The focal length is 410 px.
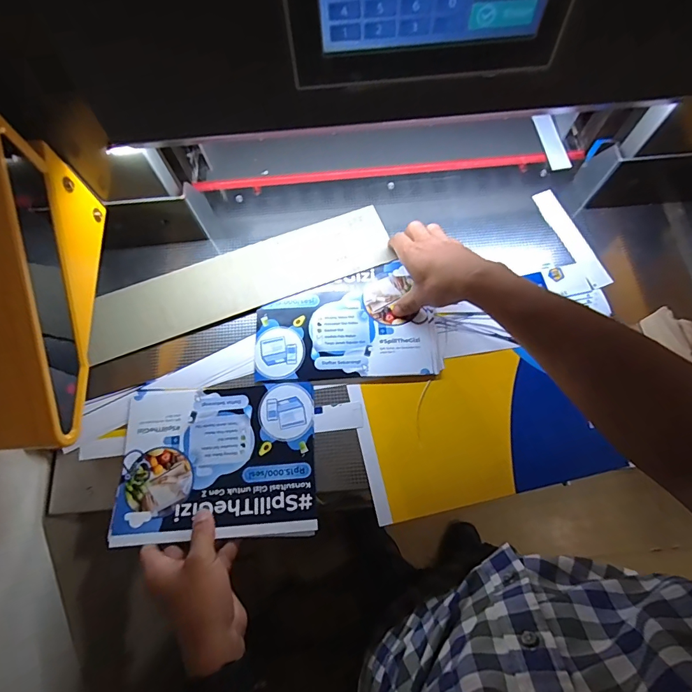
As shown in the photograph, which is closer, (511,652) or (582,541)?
(511,652)

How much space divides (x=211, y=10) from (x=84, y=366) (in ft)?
1.297

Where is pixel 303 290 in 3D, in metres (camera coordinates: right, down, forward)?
(-0.054, -0.071, 0.529)

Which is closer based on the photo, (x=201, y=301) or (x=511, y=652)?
(x=511, y=652)

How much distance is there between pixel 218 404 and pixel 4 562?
0.807ft

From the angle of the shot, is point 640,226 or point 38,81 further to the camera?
point 640,226

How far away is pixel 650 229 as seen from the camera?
0.550m

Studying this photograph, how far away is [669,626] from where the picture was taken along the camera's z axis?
24.4cm

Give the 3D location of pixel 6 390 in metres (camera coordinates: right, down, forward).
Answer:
(-0.299, 0.039, 0.364)

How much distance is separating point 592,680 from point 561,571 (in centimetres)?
13.9

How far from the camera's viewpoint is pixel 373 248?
1.776ft

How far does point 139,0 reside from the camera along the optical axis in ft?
1.382

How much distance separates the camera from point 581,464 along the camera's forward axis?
425 mm

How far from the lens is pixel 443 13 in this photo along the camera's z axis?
286mm

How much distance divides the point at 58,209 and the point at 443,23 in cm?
37.5

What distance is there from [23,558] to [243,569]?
1.357 feet

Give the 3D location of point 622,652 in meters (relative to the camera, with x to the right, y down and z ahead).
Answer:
(0.171, 0.189, 0.256)

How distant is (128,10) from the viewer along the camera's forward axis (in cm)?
42.3

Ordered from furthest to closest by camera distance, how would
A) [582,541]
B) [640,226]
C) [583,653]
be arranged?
[582,541], [640,226], [583,653]

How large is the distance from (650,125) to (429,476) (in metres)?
0.445

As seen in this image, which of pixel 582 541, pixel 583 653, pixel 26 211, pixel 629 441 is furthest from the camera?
pixel 582 541

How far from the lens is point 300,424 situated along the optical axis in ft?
1.551

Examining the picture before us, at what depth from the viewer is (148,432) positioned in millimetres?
474
